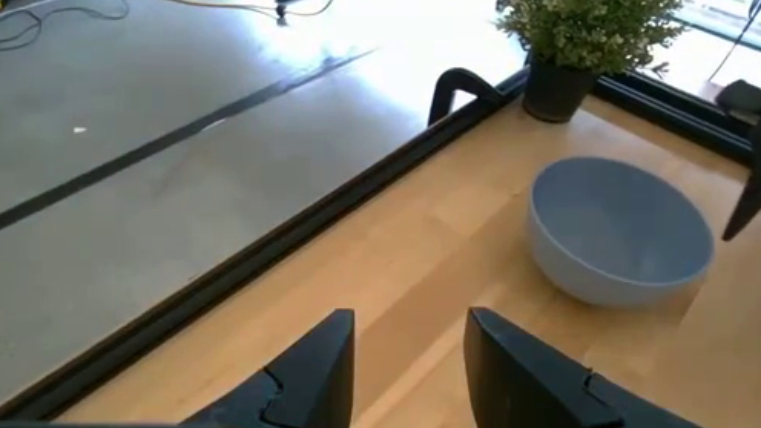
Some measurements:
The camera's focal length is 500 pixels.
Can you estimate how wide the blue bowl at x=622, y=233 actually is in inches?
5.9 inches
